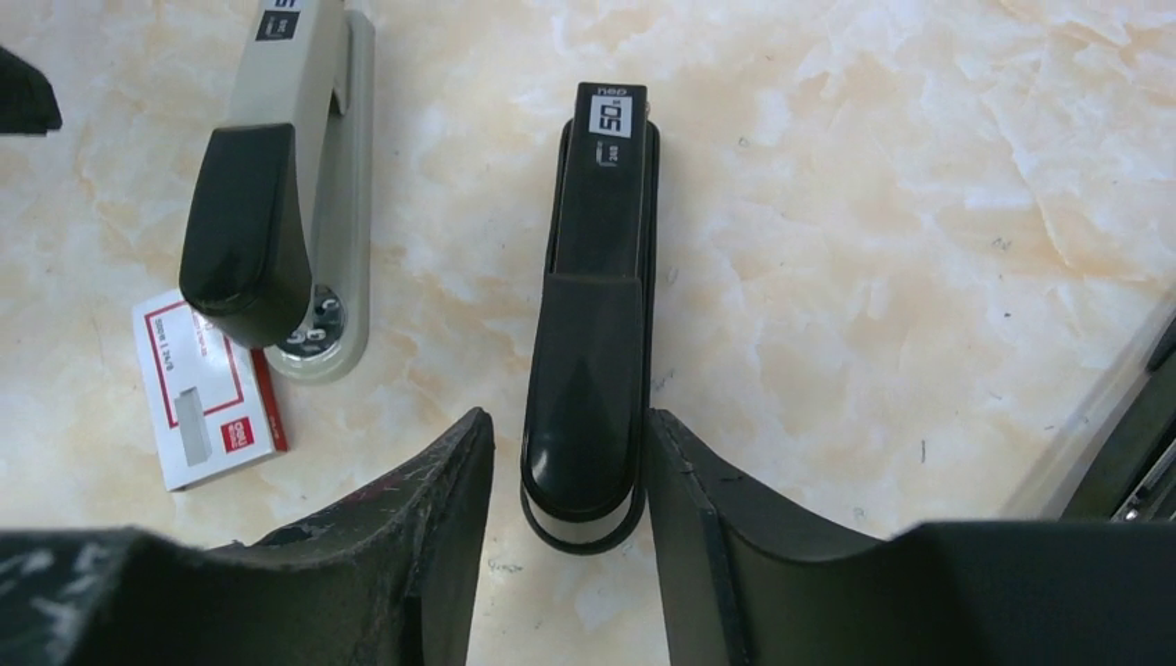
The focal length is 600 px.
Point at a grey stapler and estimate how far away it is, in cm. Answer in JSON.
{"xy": [275, 262], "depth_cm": 16.3}
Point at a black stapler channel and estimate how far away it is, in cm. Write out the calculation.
Pixel: (594, 339)
Edge pixels: (540, 316), (651, 321)
Apparent span = √((651 − 540)² + (321 − 316)²) = 111 px
Actual span ≈ 2.9 cm
Depth = focal length × actual span ÷ apparent span = 600 × 2.9 ÷ 111 = 15.7 cm
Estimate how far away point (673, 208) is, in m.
0.225
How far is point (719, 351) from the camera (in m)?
0.212
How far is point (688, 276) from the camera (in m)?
0.219
